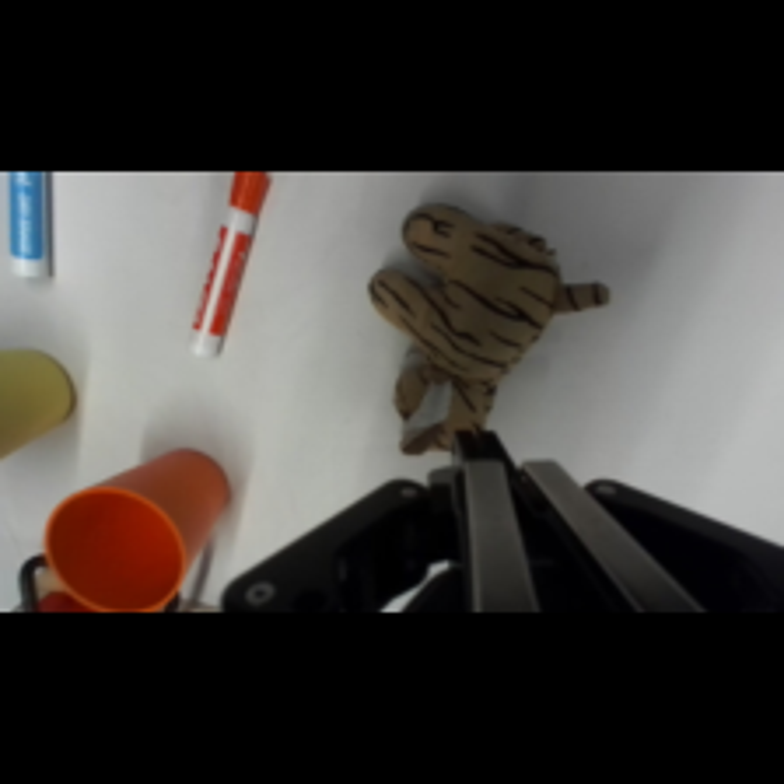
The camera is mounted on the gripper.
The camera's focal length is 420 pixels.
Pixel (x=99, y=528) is 4.8 cm above the table.
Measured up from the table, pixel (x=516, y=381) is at 0.0 cm.
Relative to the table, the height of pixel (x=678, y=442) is 0.0 cm.
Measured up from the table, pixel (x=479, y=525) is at 19.7 cm.
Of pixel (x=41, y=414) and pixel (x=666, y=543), pixel (x=666, y=543) is higher.
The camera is 27.8 cm above the table.
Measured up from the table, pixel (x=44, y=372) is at 1.7 cm.
